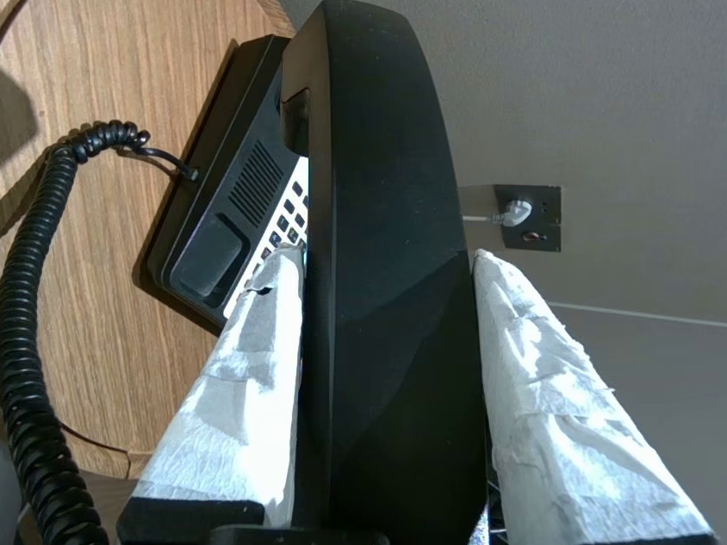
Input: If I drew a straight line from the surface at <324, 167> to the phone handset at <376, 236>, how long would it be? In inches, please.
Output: The surface at <324, 167> and the phone handset at <376, 236> are 0.8in apart.
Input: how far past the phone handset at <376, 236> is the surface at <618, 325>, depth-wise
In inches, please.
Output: The difference in camera distance, the surface at <618, 325> minus the phone handset at <376, 236>, is 36.7in.
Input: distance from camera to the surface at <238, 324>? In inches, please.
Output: The camera sees the surface at <238, 324> at a depth of 3.6in.
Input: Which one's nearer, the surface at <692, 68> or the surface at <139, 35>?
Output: The surface at <692, 68> and the surface at <139, 35> differ in depth, and the closer of them is the surface at <139, 35>.
